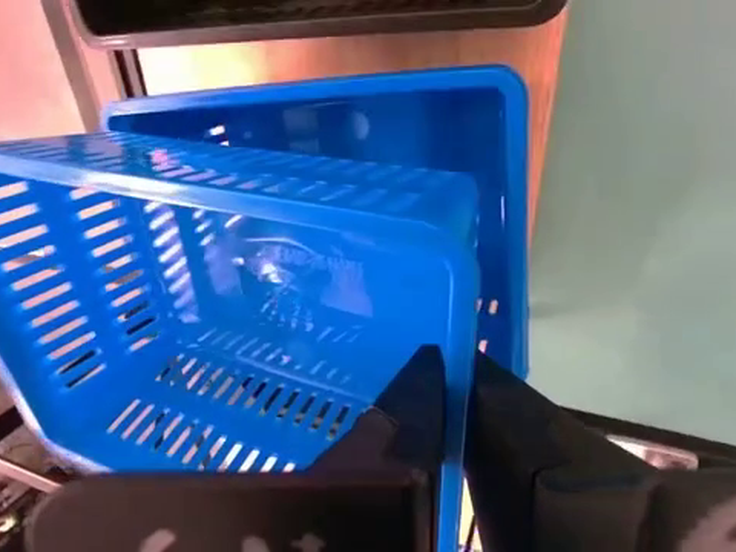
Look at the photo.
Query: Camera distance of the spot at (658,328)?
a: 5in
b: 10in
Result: b
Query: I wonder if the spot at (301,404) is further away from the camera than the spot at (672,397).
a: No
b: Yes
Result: a
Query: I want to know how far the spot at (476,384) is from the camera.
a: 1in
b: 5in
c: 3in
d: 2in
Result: c
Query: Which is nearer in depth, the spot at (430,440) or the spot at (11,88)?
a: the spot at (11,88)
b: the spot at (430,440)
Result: b
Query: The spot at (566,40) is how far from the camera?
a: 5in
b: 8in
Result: b
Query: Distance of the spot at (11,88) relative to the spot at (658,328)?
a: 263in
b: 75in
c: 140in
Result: b
